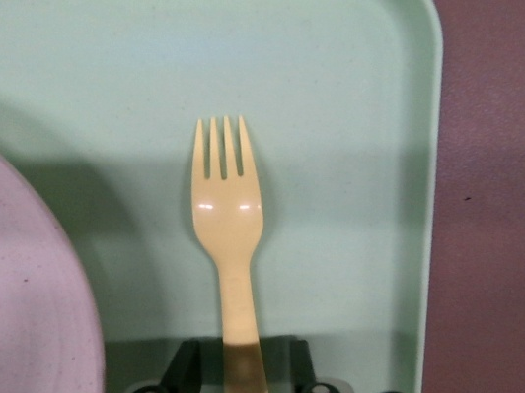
tool-frame planar fingertip move to the fork located at [228, 242] (centimeters) = 0 to the left and 5 up
the fork located at [228, 242] distance from viewpoint (centimeters) = 14
